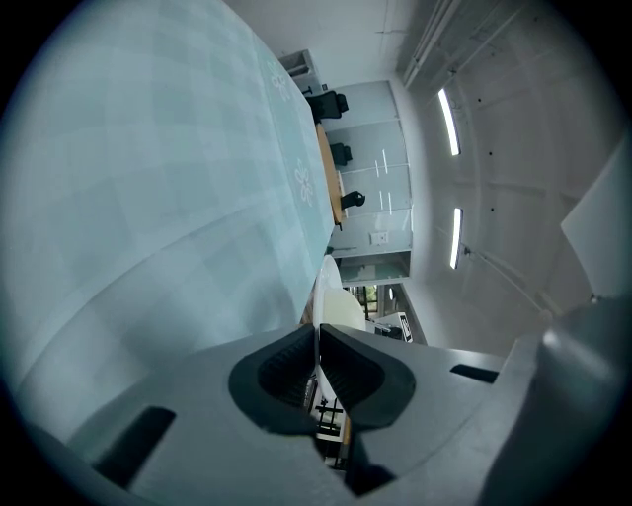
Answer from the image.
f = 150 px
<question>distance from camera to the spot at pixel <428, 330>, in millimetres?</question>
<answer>Maybe 2608 millimetres.</answer>
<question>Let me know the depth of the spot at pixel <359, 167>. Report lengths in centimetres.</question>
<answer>Approximately 311.7 centimetres.</answer>
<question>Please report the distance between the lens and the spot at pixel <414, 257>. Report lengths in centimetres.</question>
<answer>366.1 centimetres from the camera.</answer>
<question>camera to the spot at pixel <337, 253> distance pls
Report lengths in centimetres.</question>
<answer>Depth: 410.2 centimetres.</answer>
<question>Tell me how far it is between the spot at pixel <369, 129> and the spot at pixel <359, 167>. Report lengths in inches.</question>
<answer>It's about 36.4 inches.</answer>
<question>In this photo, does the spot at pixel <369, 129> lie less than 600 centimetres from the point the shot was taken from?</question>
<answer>yes</answer>
